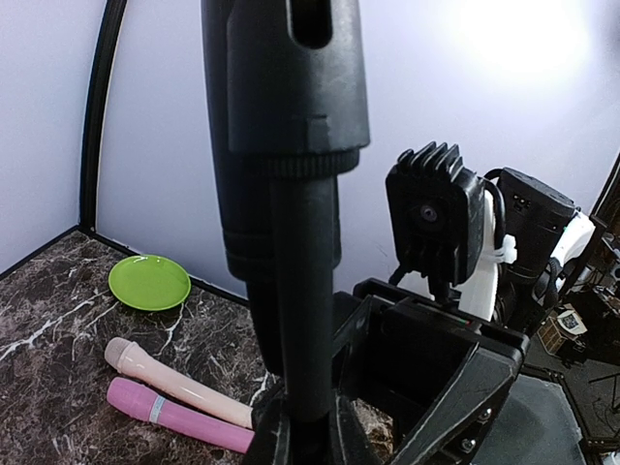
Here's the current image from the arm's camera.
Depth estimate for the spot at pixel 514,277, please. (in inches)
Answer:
Roughly 7 in.
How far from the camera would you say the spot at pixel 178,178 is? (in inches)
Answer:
Roughly 24 in.
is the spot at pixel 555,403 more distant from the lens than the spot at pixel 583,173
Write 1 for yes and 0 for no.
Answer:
1
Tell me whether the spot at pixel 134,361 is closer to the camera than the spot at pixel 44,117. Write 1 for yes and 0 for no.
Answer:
1
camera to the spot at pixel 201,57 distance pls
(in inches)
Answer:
Roughly 20 in.
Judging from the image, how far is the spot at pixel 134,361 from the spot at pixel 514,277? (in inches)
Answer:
Roughly 17 in.
